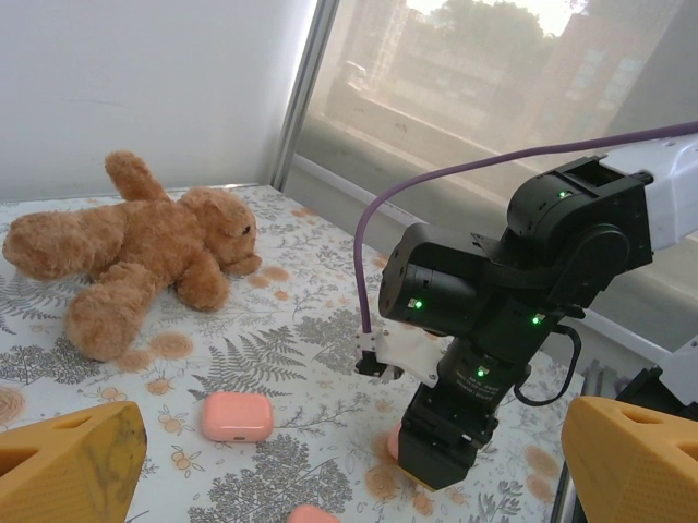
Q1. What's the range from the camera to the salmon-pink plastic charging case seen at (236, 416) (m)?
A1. It's roughly 0.35 m from the lens.

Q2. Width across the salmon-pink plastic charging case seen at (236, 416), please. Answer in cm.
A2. I'd put it at 6 cm.

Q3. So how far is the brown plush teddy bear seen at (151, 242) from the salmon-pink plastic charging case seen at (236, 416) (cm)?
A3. 22 cm

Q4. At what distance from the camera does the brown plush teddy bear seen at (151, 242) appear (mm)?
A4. Roughly 457 mm from the viewpoint.

